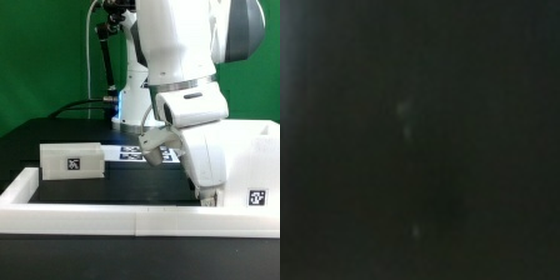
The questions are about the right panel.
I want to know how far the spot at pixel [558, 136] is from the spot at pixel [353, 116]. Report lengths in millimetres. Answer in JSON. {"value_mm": 37}
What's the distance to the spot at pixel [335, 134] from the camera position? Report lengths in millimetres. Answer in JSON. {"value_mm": 87}
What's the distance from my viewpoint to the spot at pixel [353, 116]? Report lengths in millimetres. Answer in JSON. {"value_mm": 86}
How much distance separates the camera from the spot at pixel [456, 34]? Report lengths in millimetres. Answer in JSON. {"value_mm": 81}
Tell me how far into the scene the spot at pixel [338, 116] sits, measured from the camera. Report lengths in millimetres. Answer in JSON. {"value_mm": 86}
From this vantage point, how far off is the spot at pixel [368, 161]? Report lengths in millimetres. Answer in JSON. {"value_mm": 89}
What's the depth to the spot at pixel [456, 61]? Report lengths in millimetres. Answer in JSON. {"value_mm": 83}
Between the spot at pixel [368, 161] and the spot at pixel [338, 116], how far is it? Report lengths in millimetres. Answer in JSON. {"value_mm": 8}
